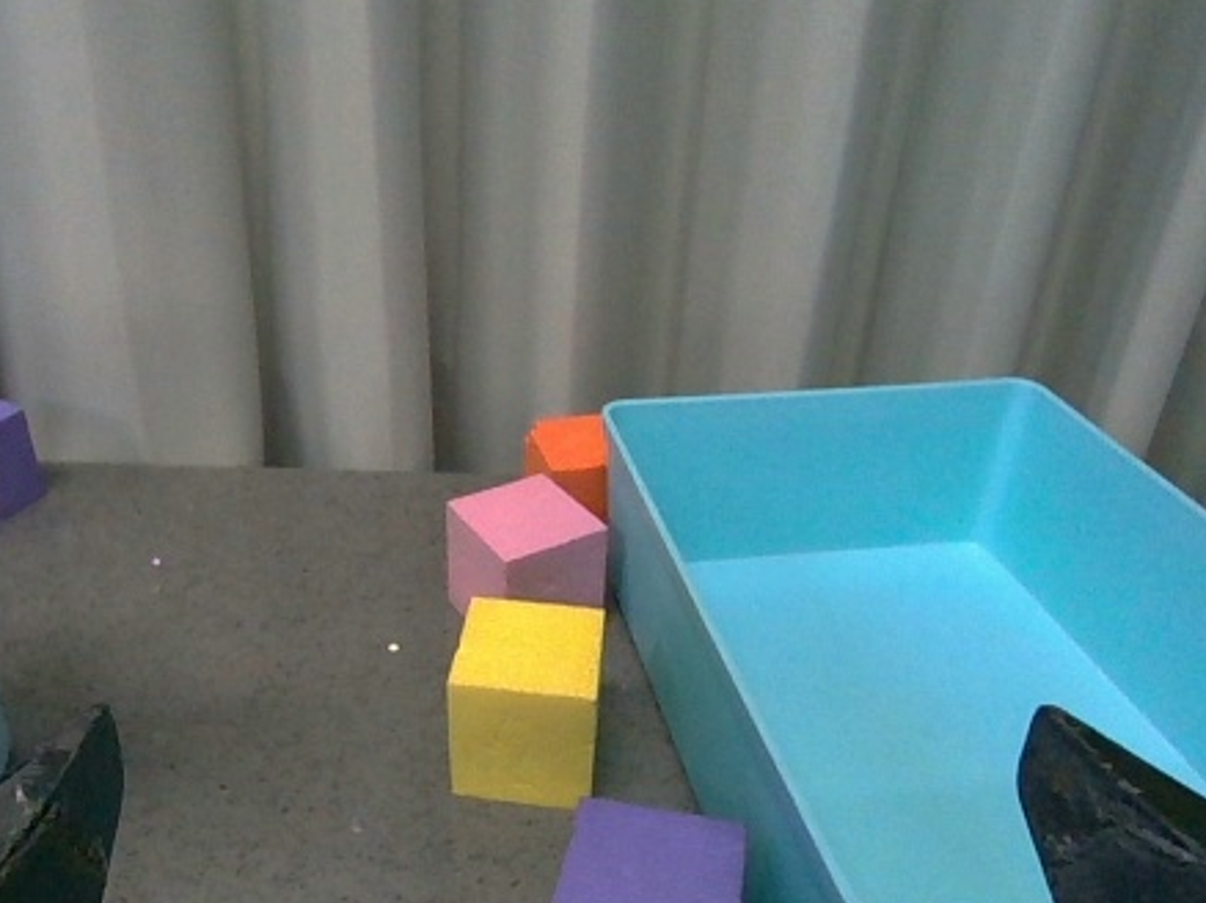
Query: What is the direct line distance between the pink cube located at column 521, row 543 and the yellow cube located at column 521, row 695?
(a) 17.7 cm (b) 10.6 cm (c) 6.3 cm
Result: (b)
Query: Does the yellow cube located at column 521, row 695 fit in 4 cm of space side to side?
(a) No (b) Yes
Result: (a)
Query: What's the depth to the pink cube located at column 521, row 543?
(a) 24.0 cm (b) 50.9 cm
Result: (b)
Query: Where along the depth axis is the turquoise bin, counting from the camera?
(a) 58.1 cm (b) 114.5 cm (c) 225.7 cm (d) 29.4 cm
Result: (a)
